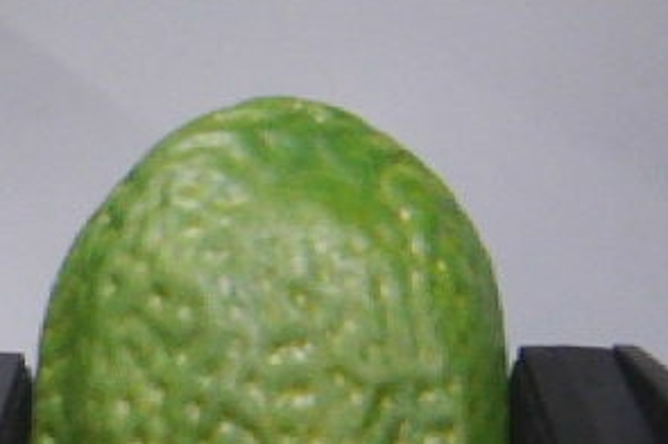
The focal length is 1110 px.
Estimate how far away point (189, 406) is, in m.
0.099
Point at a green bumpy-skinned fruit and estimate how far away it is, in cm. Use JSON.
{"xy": [268, 424], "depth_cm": 9.7}
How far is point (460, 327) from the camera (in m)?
0.106
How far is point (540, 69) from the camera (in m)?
2.108
